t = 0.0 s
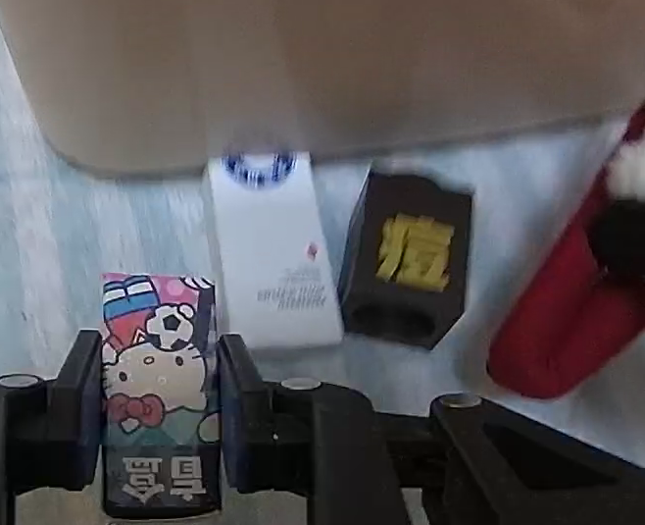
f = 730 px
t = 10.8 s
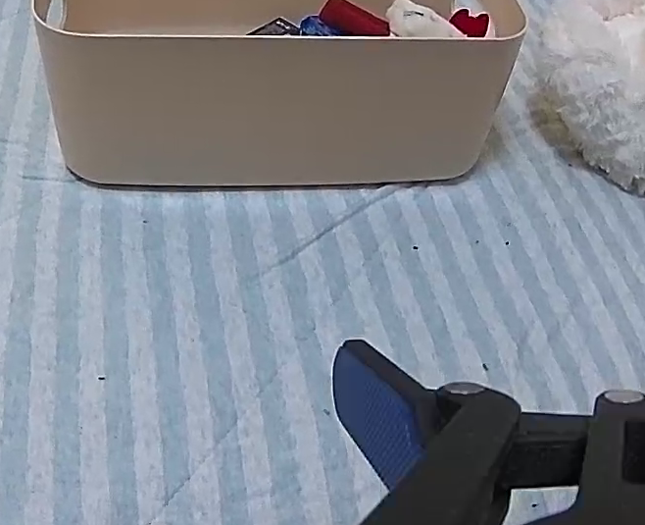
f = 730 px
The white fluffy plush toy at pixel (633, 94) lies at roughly 46.7 cm from the camera.
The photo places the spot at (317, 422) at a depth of 35.1 cm.
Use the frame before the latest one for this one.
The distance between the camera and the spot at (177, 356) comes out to 13.5 cm.
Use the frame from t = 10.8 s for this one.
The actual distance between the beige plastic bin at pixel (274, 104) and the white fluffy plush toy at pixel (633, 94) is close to 25.5 cm.
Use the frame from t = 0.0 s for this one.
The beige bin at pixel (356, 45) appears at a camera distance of 17.3 cm.
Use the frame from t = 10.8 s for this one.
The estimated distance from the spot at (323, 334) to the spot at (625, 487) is 31.1 cm.
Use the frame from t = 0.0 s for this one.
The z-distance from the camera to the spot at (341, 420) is 9.5 cm.
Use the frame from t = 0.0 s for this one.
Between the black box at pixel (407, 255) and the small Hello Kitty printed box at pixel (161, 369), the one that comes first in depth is the small Hello Kitty printed box.
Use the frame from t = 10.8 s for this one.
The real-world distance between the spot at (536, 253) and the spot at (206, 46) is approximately 24.0 cm.
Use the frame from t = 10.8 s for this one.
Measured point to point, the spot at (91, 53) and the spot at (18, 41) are 20.7 cm apart.
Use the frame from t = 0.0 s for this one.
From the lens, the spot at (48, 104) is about 18.5 cm away.
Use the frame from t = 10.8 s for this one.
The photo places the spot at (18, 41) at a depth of 51.5 cm.
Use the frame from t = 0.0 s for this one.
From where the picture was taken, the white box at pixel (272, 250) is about 20.8 cm away.
